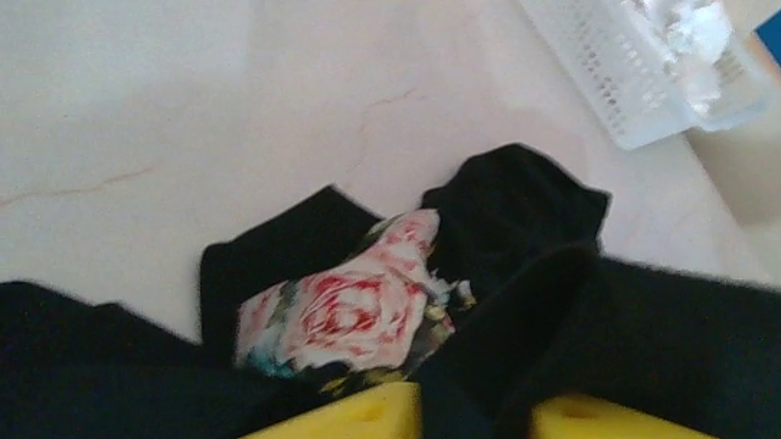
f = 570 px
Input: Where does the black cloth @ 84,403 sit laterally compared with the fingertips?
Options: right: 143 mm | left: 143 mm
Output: left: 143 mm
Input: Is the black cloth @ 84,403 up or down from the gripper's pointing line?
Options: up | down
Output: down
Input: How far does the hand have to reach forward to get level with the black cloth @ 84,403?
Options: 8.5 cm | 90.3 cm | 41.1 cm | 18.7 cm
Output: 8.5 cm
